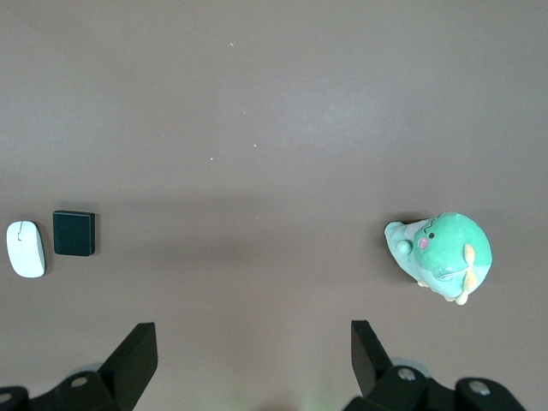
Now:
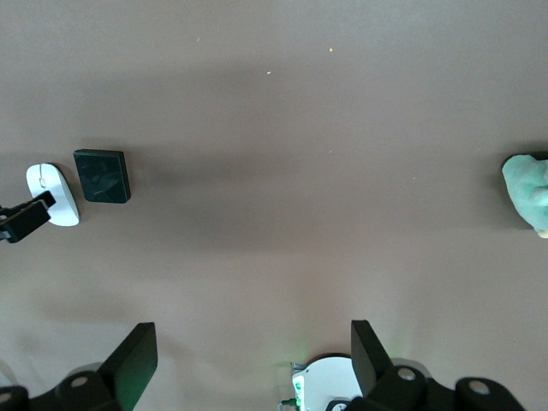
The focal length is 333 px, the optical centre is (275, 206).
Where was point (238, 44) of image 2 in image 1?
[190, 139]
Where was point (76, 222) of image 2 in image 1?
[41, 273]
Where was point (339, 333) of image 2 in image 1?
[272, 389]
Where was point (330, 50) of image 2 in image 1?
[254, 145]
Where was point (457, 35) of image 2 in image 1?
[338, 140]
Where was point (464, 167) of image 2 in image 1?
[357, 231]
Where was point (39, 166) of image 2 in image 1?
[21, 223]
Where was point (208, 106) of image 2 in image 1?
[166, 181]
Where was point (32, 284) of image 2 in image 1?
out of view
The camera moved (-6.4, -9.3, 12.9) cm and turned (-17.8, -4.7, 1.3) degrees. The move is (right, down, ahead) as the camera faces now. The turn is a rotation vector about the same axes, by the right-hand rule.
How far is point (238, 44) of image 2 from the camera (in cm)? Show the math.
Match in image 1: (190, 139)
Lens distortion: small
With the camera's turn undone = (190, 139) rotated by (17.8, 4.7, -1.3) degrees = (208, 25)
Disparity in x = 208 - 238 = -30 px
Pixels from centre = 208 - 275 = -67 px
Depth = (focal length * move right - pixels from centre * move ahead) / disparity = (333 * (-6.4) - (-67) * 12.9) / (-30) = (-2131.2 - (-864.3)) / (-30) = -1266.9 / (-30) = 42.2 cm
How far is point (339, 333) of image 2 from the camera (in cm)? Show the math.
Match in image 1: (272, 389)
Lens distortion: small
With the camera's turn undone = (272, 389) rotated by (17.8, 4.7, -1.3) degrees = (301, 271)
Disparity in y = 271 - 333 = -62 px
Pixels from centre = 271 - 206 = 65 px
Depth = (focal length * move down - pixels from centre * move ahead) / disparity = (333 * (-9.3) - 65 * 12.9) / (-62) = (-3096.9 - 838.5) / (-62) = -3935.4 / (-62) = 63.5 cm
